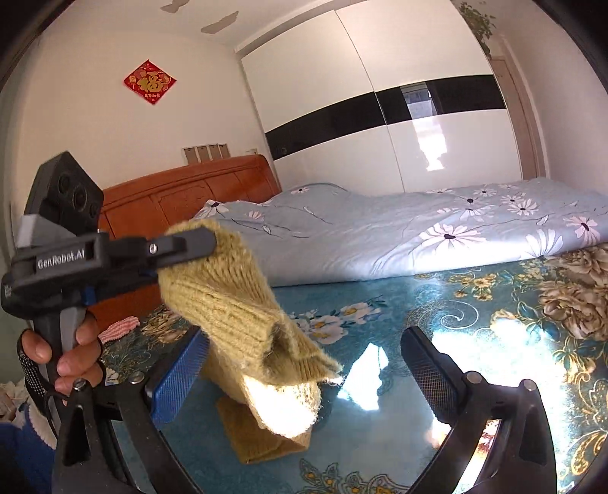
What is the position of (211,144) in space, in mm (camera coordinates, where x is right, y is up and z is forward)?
(-660, 833, 1427)

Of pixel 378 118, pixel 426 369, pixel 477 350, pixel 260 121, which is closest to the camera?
pixel 426 369

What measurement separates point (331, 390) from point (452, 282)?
0.353m

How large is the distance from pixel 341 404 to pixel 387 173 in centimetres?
165.1

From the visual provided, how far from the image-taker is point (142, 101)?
0.936 m

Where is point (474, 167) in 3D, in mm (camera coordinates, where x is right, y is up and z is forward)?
(1220, 667, 1229)

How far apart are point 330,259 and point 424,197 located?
2.610 feet

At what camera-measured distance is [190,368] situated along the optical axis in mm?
88

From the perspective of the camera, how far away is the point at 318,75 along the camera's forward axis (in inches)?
56.41

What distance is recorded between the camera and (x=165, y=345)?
575 millimetres

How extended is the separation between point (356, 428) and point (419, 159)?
1.698 meters

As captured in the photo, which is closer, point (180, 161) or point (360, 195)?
point (180, 161)

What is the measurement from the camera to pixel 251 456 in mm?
221

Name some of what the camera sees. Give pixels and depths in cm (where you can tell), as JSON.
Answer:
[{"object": "white wardrobe", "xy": [399, 125], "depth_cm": 137.7}, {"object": "garment", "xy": [235, 315]}, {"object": "wooden headboard", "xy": [182, 197], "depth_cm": 108.5}]

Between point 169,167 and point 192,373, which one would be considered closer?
point 192,373

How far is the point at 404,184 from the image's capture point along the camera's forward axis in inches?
60.94

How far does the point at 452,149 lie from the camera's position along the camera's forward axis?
49.76 inches

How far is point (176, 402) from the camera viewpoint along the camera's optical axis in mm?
71
